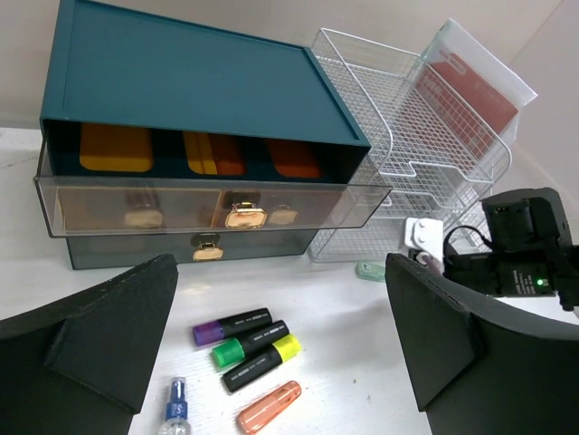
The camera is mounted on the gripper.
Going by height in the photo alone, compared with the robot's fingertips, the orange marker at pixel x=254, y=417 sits lower.
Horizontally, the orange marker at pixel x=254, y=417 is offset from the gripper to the left.
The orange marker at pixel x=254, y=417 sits 39 cm from the camera.
